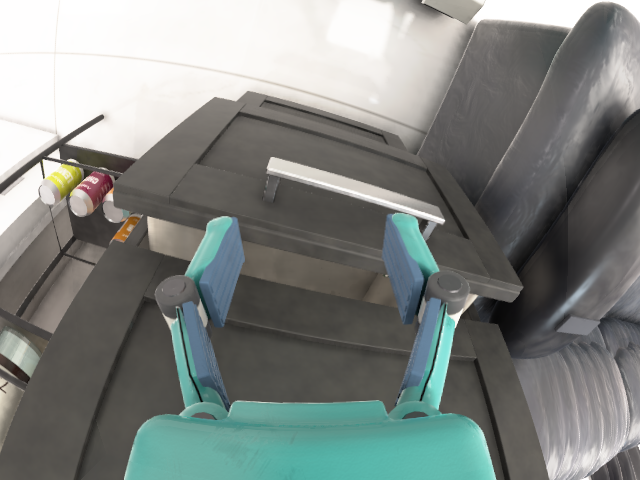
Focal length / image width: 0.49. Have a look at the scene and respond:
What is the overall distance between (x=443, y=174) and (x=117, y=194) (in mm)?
423

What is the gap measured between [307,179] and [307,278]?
15.84 inches

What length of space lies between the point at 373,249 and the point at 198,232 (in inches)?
12.76

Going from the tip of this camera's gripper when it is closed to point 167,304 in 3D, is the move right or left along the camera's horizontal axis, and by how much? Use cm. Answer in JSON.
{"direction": "left", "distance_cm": 4.6}

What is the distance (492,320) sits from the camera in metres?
0.398

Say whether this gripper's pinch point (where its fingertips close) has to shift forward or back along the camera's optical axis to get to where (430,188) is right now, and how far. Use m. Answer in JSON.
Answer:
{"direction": "forward", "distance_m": 0.261}

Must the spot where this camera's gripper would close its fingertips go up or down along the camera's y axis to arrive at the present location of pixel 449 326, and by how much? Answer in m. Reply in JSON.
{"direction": "down", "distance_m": 0.023}

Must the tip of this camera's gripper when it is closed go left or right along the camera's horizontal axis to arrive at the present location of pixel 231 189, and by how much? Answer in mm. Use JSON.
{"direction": "left", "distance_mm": 67}

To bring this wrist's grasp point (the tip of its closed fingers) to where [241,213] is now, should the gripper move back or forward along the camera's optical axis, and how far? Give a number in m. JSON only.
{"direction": "forward", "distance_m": 0.086}

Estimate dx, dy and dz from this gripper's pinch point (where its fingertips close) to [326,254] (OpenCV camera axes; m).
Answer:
(0.008, 0.007, 0.104)

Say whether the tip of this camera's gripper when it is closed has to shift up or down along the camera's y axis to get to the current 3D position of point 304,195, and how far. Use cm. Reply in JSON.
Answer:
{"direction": "up", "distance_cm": 4.3}

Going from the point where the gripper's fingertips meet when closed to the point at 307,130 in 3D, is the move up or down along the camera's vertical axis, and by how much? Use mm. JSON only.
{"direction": "up", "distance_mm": 152}

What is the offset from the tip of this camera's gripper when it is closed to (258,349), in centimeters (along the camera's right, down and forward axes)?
(-3.9, 7.0, 6.9)

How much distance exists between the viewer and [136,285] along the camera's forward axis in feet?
0.662

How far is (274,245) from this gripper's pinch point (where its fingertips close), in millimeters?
104

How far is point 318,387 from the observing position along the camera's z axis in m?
0.196

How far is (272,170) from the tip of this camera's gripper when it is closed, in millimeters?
107

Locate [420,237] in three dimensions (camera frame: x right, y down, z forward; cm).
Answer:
(4.0, -0.1, 12.3)

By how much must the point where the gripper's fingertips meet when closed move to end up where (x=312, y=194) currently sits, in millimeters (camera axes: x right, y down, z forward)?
(-3, -44, 137)

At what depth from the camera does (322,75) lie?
688 mm
